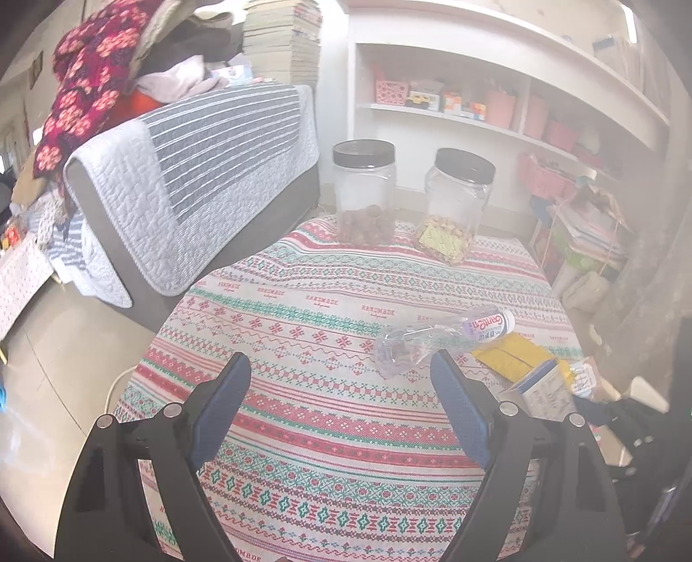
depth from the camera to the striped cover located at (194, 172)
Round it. 39cm.
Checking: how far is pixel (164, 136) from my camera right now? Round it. 30cm.
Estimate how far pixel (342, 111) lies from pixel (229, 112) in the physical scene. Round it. 56cm.
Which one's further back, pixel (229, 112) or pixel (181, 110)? Pixel (229, 112).
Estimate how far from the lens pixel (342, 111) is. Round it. 83cm.
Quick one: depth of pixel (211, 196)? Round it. 46cm.
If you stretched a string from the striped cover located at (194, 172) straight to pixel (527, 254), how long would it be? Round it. 65cm.
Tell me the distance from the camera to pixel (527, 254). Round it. 43cm.
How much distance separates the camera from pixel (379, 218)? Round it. 40cm.
